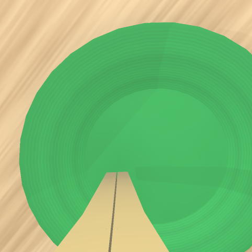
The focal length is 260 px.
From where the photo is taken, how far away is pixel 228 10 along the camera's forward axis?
157 millimetres

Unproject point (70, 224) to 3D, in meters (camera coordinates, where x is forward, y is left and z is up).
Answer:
(0.175, 0.037, -0.065)

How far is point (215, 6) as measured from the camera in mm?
157

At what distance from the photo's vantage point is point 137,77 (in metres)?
0.158

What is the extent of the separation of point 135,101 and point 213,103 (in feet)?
0.162

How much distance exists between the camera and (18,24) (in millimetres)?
159

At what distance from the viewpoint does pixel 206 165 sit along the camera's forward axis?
0.577 feet

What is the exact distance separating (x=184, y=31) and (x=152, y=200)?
0.111 metres

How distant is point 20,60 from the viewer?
16.4 cm

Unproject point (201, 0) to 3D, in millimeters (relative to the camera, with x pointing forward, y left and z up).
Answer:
(156, -45, 75)

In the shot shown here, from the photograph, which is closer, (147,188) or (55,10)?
(55,10)

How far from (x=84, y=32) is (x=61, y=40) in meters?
0.015

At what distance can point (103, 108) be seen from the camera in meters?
0.166

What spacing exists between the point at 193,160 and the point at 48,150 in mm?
94

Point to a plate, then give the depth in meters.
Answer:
(163, 132), 0.170 meters

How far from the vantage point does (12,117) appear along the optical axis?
17.2 centimetres
